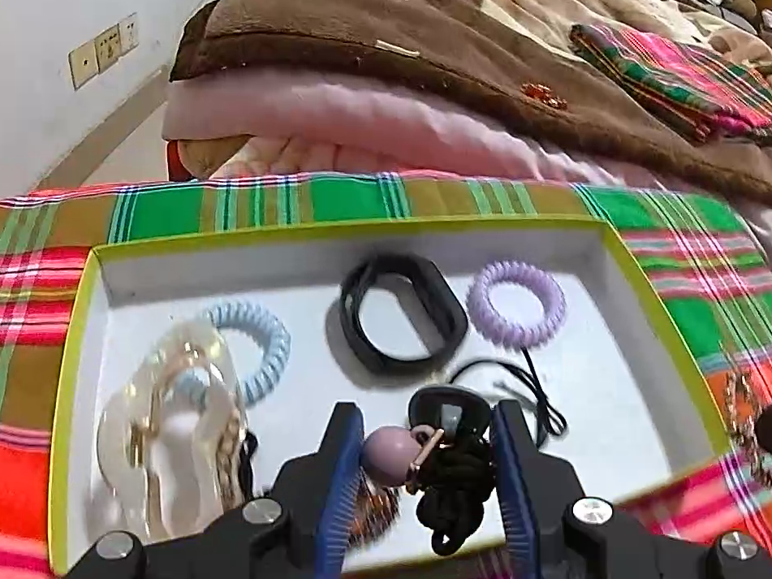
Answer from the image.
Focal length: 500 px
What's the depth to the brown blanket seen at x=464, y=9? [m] 0.551 m
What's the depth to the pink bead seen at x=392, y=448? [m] 0.112 m
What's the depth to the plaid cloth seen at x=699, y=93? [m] 0.558 m
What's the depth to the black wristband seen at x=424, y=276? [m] 0.241 m
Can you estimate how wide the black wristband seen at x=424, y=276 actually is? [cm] 5.5 cm
